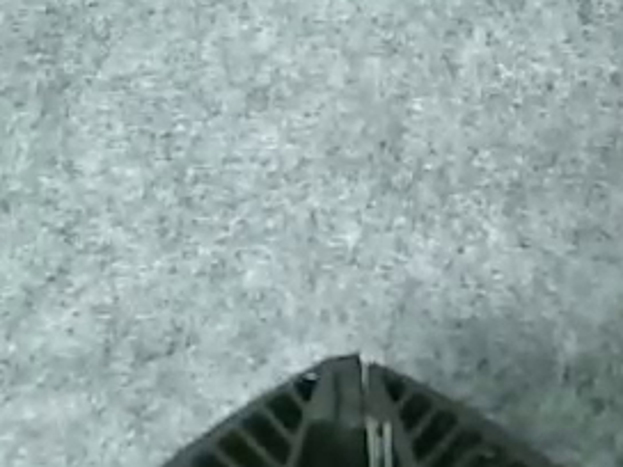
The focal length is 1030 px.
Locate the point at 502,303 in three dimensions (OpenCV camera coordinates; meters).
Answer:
(0.032, 0.012, 0.170)

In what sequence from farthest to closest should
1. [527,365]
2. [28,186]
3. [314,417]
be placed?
[28,186]
[527,365]
[314,417]

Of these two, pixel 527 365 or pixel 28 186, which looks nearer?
pixel 527 365

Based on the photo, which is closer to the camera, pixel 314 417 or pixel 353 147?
pixel 314 417

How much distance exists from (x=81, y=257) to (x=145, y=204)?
1.4cm

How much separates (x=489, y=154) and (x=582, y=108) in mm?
19

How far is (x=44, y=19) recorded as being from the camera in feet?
0.66

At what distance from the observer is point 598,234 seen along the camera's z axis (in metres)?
0.17

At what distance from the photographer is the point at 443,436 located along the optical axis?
116mm

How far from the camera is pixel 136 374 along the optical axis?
173 mm

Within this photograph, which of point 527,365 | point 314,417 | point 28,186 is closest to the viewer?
point 314,417

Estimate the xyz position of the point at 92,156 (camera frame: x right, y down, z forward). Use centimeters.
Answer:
(-3.8, -1.4, 18.8)

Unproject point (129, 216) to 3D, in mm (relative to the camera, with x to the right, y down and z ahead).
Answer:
(-31, -3, 183)

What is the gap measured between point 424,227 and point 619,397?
0.04m

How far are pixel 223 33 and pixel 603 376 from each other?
9.3cm

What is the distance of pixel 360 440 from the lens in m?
0.12

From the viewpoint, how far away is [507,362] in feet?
0.54

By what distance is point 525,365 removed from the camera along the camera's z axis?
0.17m

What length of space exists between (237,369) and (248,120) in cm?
4.6

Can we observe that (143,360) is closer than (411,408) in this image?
No

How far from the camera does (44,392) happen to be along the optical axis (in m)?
0.17

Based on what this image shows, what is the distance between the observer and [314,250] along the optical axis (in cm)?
17.7

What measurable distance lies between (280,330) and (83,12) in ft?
0.24
